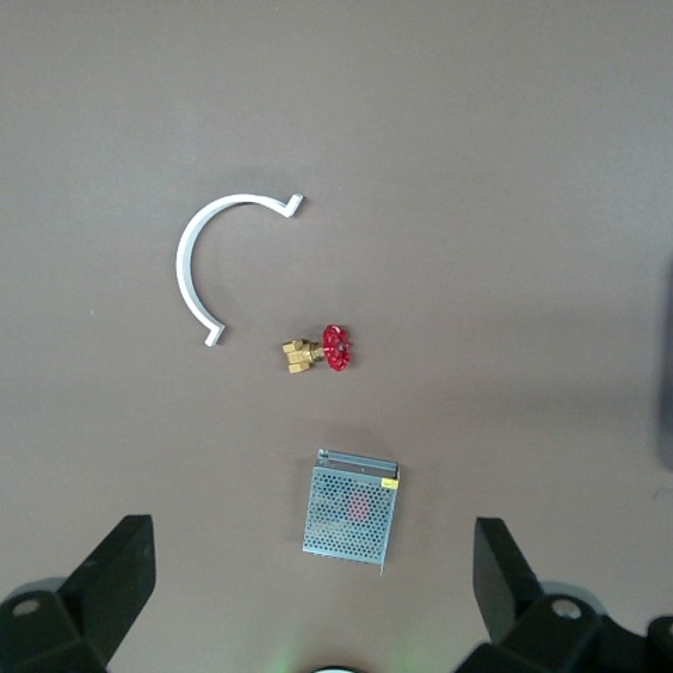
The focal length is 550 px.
<question>Could you estimate how far the red valve wheel is from the fingertips of the gripper?</question>
<answer>434 millimetres</answer>
